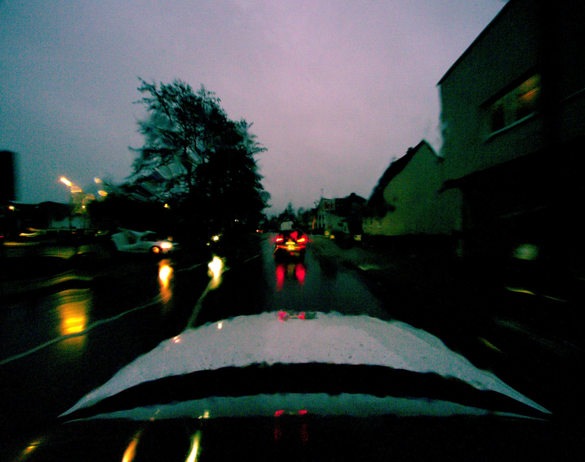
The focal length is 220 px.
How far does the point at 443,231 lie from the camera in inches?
772

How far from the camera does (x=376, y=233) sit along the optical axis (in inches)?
850

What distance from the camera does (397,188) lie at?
1885cm

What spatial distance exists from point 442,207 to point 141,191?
2707 cm

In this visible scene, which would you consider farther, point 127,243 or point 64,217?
point 64,217

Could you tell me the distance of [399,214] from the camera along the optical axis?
18.9 metres

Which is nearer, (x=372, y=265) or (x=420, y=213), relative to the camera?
(x=372, y=265)

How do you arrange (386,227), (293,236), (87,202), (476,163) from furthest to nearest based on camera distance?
(87,202)
(386,227)
(293,236)
(476,163)

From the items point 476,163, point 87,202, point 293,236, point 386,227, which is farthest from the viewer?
point 87,202

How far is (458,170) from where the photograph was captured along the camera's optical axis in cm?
924

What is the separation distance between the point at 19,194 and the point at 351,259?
12.0m

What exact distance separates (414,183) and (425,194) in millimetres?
1424

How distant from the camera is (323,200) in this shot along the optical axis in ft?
119

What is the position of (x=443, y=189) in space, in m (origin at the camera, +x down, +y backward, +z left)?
(-1.86, -10.30, -6.91)

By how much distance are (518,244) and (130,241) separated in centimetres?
1697

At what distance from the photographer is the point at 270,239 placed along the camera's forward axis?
1256 centimetres

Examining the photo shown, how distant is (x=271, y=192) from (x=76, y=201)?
18948 mm

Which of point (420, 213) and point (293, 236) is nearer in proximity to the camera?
point (293, 236)

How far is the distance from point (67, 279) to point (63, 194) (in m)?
19.0

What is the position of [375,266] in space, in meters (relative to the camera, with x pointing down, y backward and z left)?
(1.36, -8.32, -3.01)

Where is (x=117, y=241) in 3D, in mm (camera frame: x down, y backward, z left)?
(698, -13154, 10793)

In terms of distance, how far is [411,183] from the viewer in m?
19.0

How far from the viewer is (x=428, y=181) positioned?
1933 cm
